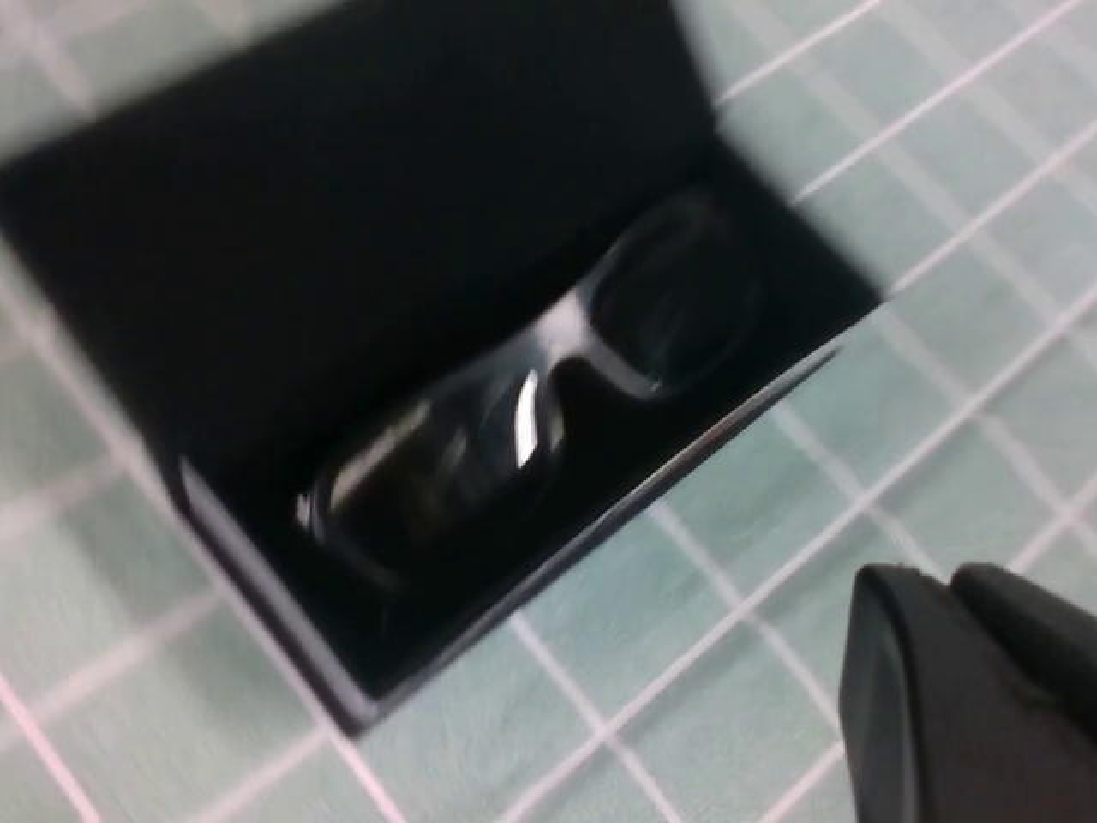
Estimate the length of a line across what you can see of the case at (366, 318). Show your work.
True size ≈ 15.6 cm
Endpoints: (159, 466), (700, 81)
Apparent size = √((700 − 159)² + (466 − 81)²) = 664 px
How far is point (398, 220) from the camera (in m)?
0.220
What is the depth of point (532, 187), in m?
0.234
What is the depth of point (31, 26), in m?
0.288
